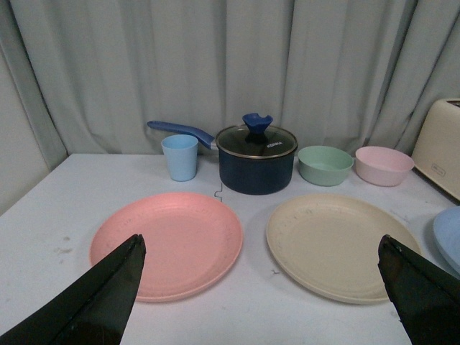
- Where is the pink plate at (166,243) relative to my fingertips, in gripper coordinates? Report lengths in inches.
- 4.3 in left, then 9.9 in down, then 10.5 in forward
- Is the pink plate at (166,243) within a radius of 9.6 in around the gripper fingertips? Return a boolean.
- false
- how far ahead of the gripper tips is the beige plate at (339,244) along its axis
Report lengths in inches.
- 10.2 in
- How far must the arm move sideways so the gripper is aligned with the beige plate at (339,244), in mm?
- 164 mm right
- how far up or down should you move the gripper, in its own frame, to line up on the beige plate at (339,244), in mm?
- 248 mm down
